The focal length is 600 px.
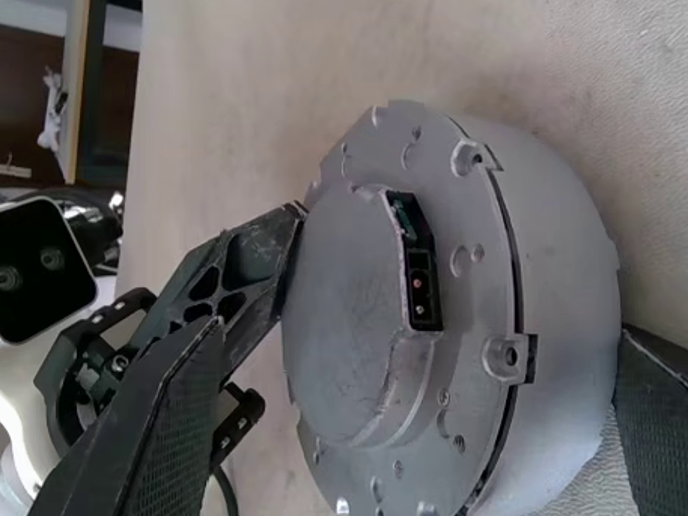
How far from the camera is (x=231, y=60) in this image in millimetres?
337

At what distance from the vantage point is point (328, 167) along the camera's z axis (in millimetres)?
144

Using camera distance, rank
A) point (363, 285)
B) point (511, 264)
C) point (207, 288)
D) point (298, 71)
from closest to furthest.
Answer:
point (511, 264)
point (363, 285)
point (207, 288)
point (298, 71)

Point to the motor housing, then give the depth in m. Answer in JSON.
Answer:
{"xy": [450, 327], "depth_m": 0.095}

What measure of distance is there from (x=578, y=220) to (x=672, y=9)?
0.046m

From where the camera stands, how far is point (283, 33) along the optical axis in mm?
269

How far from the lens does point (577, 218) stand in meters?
0.093

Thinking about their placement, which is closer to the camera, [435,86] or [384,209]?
[384,209]

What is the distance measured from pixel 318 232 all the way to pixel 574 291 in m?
0.058

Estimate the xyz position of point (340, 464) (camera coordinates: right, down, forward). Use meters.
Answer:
(-0.001, 0.042, 0.122)

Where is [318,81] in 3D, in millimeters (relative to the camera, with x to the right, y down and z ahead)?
(-10, -69, 233)

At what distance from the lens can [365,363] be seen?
107 millimetres

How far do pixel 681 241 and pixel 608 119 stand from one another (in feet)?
0.094

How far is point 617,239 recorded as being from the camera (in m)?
0.111

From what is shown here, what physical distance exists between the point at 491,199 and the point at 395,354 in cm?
3.0

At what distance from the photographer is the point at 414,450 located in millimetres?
102

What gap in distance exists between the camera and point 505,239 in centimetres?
8.6

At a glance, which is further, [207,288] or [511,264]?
[207,288]
